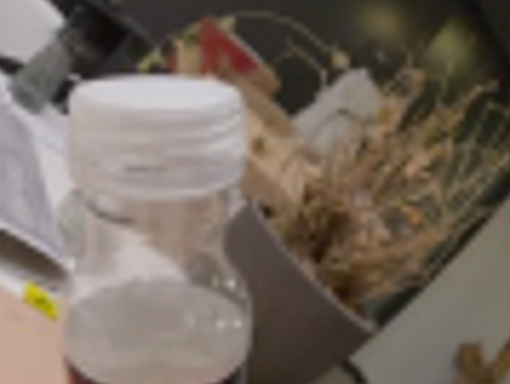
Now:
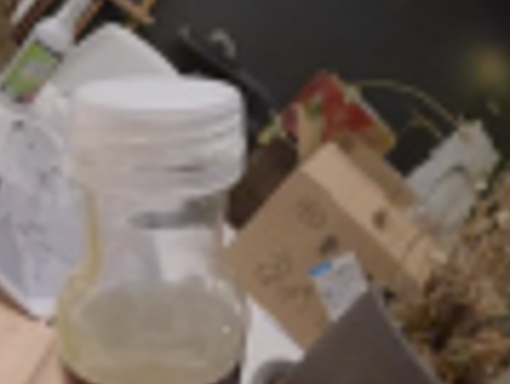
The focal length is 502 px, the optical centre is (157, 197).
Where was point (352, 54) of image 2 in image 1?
[237, 1]
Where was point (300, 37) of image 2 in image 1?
out of view
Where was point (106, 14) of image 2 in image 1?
out of view
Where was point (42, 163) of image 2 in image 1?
out of view
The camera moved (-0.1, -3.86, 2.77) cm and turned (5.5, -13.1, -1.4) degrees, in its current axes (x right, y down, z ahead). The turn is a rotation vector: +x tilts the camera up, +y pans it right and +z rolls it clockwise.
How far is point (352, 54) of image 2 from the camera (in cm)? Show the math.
In image 1: (237, 1)
Lens distortion: too large to triangulate
Depth by eye: about 226.2 cm
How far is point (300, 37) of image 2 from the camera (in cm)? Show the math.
In image 1: out of view, so can't triangulate
Depth by eye: about 226.0 cm
